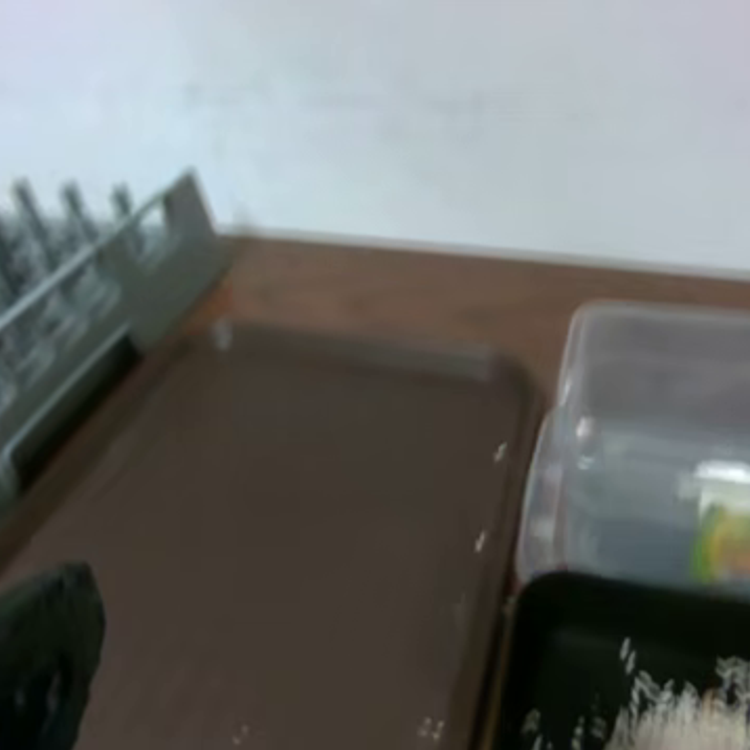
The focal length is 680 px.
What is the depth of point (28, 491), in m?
0.437
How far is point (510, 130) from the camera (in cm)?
57.6
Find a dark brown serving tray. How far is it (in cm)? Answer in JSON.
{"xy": [288, 514], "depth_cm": 41.7}
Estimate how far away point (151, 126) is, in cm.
67.0
